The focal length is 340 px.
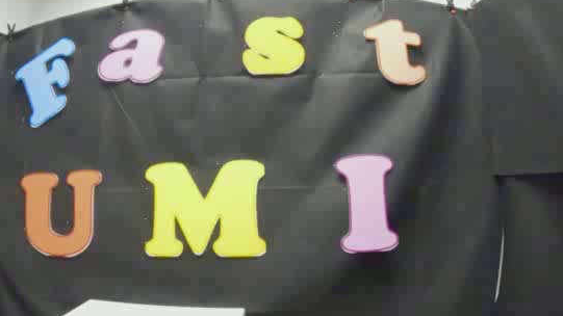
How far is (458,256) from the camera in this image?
2.891ft

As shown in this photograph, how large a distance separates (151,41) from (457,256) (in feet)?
4.188

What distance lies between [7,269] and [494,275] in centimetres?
167.9

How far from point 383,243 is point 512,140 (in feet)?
1.755

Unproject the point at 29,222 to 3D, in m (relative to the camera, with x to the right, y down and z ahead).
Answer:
(-0.861, 0.204, 0.884)

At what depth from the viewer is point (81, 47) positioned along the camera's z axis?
1.021 m

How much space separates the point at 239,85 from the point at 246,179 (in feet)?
1.105

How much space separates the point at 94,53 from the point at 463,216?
1.382 meters

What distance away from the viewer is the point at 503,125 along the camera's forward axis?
34.17 inches

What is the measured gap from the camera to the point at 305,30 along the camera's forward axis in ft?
3.473

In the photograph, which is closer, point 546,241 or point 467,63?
point 546,241

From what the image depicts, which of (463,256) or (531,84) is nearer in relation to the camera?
(531,84)

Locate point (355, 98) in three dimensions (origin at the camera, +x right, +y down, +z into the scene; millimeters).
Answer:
(226, -215, 1003)

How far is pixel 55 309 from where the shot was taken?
2.710 ft

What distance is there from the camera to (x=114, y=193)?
0.943m

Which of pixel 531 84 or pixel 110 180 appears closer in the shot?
pixel 531 84

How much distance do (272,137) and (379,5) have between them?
70.2cm

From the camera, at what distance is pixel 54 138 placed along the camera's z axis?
948 millimetres

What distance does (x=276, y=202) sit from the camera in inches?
37.85

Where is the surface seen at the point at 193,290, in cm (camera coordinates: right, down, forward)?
(-26.6, 44.2, 89.6)

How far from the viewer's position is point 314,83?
1.031 metres
